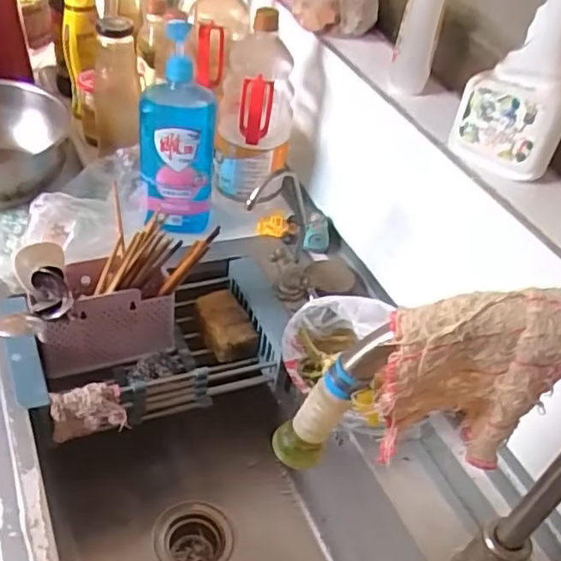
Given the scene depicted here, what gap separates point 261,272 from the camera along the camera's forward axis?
95.0 cm

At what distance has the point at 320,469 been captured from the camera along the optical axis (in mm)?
873

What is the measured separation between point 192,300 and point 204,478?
28.4 centimetres

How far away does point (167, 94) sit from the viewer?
857mm

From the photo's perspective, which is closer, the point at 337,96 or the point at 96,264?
the point at 96,264

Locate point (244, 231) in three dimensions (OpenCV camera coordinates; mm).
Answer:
(-63, -75, 1027)

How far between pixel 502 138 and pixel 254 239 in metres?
0.423

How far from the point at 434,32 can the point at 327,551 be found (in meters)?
0.686

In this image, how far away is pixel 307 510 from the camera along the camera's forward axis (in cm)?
88.5

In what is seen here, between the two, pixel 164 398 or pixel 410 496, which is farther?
pixel 164 398

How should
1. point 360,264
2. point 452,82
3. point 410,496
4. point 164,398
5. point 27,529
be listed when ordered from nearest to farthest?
point 27,529, point 410,496, point 164,398, point 452,82, point 360,264

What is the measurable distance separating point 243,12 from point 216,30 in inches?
2.16

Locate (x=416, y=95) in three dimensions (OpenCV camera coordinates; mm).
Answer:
(169, -231, 852)

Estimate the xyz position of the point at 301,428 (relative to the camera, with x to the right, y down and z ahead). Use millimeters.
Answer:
(15, 114, 467)

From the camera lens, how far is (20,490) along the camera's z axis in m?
0.612

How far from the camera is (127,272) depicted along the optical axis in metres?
0.780

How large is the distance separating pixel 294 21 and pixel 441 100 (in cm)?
27.1

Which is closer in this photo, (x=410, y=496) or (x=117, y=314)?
(x=410, y=496)

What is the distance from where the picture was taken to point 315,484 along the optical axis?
2.872 feet

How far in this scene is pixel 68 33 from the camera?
1.141 metres

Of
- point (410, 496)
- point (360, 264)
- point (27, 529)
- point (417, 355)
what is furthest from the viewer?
point (360, 264)

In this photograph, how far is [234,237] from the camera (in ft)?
3.355

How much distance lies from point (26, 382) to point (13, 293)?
0.182 m
